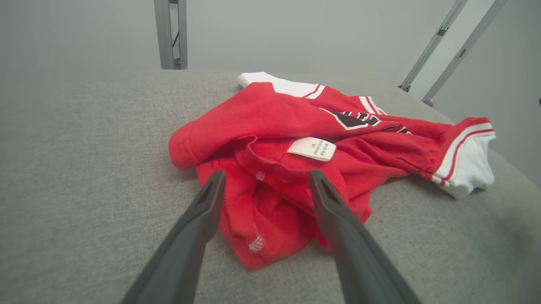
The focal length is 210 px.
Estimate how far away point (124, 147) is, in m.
0.173
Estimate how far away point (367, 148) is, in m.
0.199
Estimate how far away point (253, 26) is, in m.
0.582
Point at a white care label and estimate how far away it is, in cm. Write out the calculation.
Location: (314, 148)
Edge pixels: (293, 143), (333, 153)
Apparent span = √((333 - 293)² + (153 - 143)²) = 41 px
Physical span ≈ 3.0 cm
Depth = focal length × physical span / apparent span = 210 × 3.0 / 41 = 15.4 cm
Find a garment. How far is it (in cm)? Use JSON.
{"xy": [237, 140], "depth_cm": 14.7}
